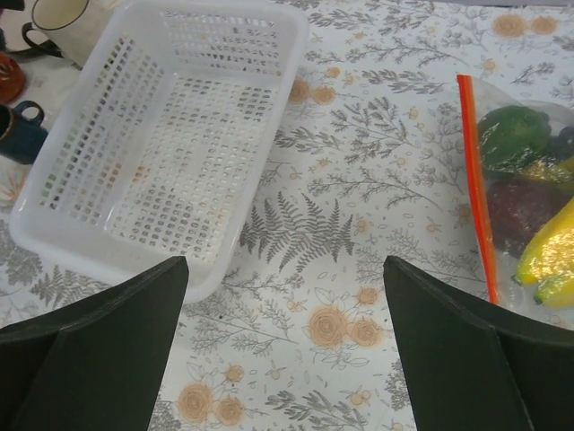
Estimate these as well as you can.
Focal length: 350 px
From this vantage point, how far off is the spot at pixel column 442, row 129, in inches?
about 17.1 in
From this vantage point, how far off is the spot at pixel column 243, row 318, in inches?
about 16.2 in
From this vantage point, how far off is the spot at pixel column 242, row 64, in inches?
about 19.2 in
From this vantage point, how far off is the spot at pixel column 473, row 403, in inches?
about 3.0 in
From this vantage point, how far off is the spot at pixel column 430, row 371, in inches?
about 4.0 in
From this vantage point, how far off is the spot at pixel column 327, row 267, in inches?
about 16.1 in
